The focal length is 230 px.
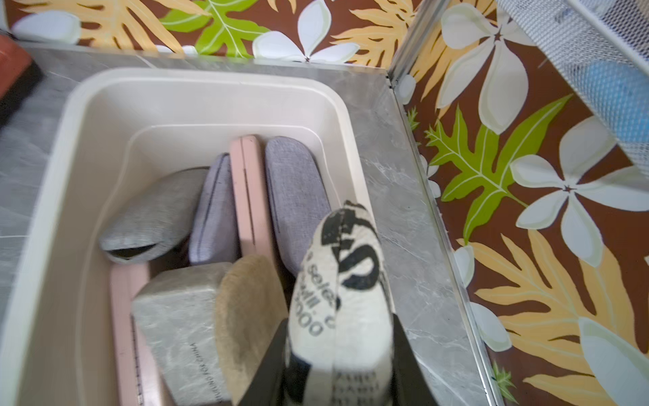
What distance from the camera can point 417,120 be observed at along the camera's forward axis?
53.4 centimetres

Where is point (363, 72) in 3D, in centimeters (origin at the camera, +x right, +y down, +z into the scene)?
(9.4, -28.2, 53.0)

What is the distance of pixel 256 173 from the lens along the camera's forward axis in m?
0.240

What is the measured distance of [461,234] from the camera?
0.432m

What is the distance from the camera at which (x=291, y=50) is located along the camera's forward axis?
48.7 centimetres

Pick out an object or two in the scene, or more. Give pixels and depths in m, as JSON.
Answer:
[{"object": "tan woven oblong case", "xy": [245, 298], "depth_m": 0.138}, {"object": "pink hard case", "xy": [247, 197], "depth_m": 0.233}, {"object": "lavender felt case", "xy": [294, 197], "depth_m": 0.229}, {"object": "cream-white rectangular plastic storage tub", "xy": [196, 75], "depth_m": 0.205}]

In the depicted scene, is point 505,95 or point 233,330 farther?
point 505,95

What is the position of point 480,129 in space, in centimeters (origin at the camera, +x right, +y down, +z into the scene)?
(26.3, -11.4, 38.0)

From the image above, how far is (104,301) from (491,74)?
532 millimetres

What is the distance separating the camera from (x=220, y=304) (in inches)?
5.20

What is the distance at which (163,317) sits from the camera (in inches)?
6.35

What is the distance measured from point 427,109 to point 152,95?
0.495m

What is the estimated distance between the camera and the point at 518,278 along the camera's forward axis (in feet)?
1.099

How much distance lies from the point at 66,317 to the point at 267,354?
0.156m

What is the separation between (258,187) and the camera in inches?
9.24

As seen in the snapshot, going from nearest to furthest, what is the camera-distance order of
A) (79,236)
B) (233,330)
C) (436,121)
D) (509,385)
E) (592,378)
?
(233,330)
(79,236)
(592,378)
(509,385)
(436,121)

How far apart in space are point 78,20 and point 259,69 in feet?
0.961

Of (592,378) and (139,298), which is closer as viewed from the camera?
(139,298)
